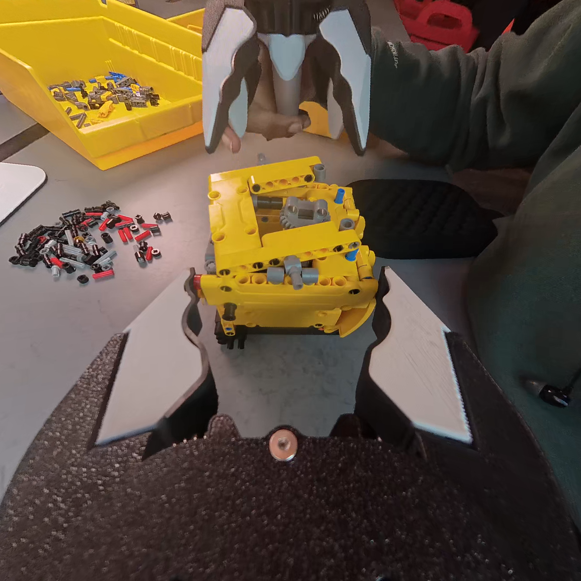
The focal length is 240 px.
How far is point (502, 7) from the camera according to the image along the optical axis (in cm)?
77.3

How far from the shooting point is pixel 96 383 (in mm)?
68

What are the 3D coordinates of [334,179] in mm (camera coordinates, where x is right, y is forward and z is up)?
(62, 344, 156)

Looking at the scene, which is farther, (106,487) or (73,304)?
(73,304)

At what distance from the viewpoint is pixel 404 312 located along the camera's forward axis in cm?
9.7

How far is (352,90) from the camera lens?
5.97 inches

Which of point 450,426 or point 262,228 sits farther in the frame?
point 262,228

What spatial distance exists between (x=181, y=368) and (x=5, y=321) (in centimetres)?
22.6

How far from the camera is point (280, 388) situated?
0.184m

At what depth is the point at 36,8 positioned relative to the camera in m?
0.355

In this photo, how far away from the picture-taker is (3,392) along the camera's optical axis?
166 mm

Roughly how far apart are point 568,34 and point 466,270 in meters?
0.217

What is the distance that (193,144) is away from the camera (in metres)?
0.361

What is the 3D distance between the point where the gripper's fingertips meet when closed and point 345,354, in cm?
9.7

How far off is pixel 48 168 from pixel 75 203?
8.5 centimetres

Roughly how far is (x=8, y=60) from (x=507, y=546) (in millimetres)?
445

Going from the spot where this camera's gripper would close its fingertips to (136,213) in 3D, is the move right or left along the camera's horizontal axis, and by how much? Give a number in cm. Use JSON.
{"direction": "left", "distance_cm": 17.3}

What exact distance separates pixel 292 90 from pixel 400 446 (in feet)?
0.861

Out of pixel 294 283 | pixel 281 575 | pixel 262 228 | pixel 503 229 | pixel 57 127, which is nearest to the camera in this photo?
pixel 281 575

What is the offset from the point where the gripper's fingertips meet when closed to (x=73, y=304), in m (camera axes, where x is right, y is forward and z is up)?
(-0.183, 0.053, -0.027)

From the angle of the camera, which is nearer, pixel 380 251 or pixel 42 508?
pixel 42 508

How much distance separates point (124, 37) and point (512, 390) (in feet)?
2.279

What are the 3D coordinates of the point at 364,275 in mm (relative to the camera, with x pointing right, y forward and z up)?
(38, 127, 8)

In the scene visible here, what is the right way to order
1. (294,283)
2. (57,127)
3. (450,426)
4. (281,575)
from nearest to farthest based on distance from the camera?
(281,575)
(450,426)
(294,283)
(57,127)

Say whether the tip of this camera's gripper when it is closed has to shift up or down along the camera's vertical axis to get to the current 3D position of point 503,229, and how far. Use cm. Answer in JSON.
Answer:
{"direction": "up", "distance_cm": 5.1}

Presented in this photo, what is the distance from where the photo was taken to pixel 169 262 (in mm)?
239

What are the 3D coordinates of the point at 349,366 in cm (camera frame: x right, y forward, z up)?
(4.8, 19.8, -6.2)
